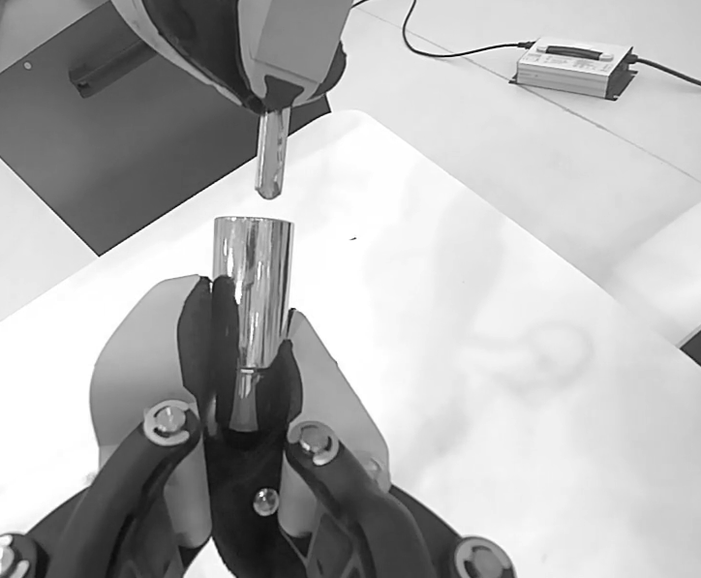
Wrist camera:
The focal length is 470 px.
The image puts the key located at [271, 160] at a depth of eleven centimetres.
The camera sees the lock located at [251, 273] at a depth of eleven centimetres.
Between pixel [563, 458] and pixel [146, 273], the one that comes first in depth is pixel [563, 458].
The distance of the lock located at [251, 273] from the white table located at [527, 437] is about twenty-seven centimetres.
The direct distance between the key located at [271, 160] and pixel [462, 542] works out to nine centimetres.
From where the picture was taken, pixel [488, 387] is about thirty-five centimetres away.
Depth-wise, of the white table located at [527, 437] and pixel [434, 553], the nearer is pixel [434, 553].
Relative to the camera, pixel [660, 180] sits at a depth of one hundred twenty-one centimetres.
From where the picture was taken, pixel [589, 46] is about one hundred forty-one centimetres away.
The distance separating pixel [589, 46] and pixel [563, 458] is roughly one hundred forty-three centimetres.
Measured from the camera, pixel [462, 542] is eight centimetres away.
